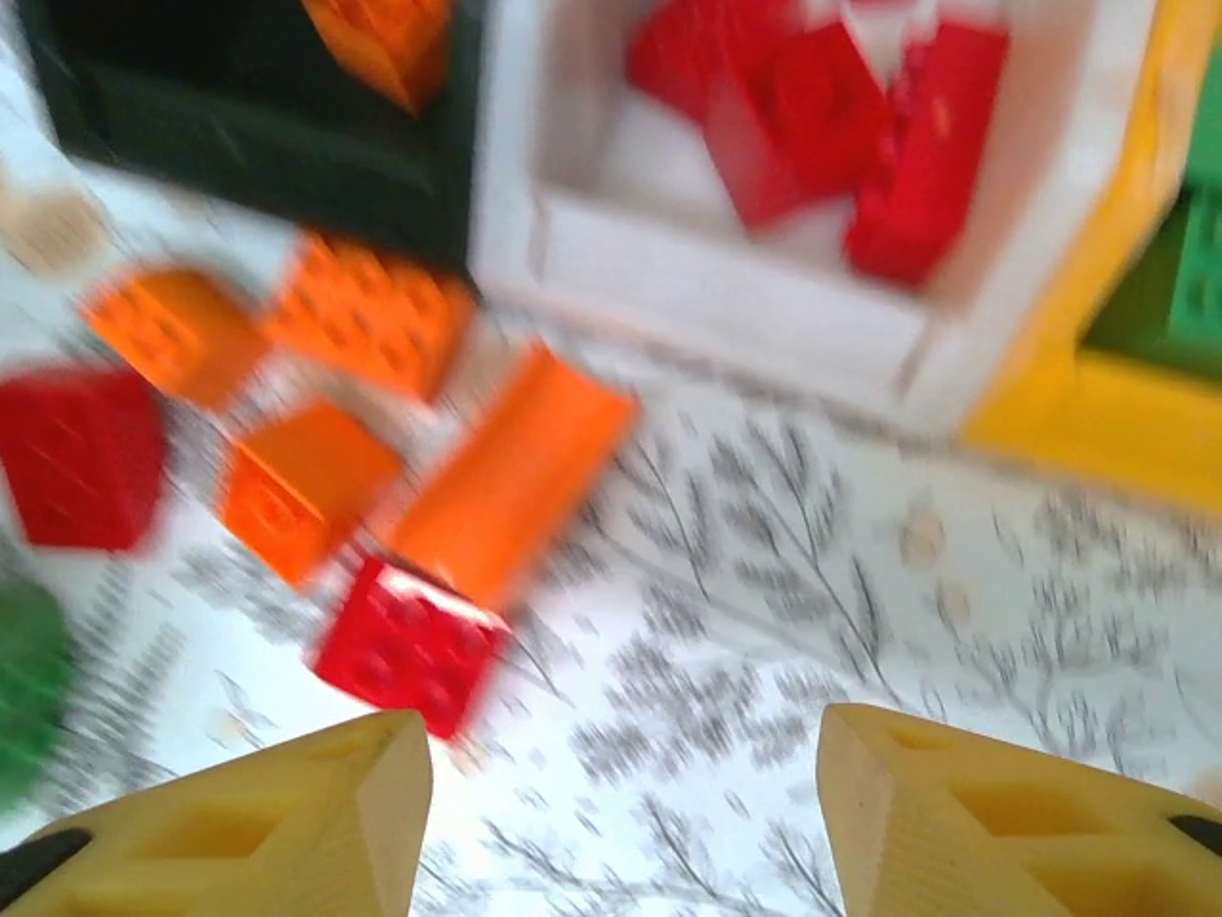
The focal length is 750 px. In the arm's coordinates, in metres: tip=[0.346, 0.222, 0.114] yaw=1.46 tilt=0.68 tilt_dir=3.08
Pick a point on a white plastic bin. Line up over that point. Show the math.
White plastic bin: pixel (669, 268)
Spot straight below the gripper: (638, 688)
Offset right in the picture ~ 0.010 m
Offset up in the picture ~ 0.095 m
Picture right, in the arm's axes = (cos(yaw), sin(yaw)) = (cos(1.46), sin(1.46)) = (0.111, 0.994)
Picture up, in the arm's axes = (-sin(yaw), cos(yaw)) = (-0.994, 0.111)
Move = offset right * picture right + offset up * picture up = 0.010 * (0.111, 0.994) + 0.095 * (-0.994, 0.111) = (-0.093, 0.020) m
Target = tip + move = (0.346, 0.222) + (-0.093, 0.020) = (0.253, 0.242) m
Distance to move = sqrt((-0.093)**2 + 0.020**2) = 0.095 m
Lined up to begin with (within 0.02 m)? 0.095 >= 0.02, so no
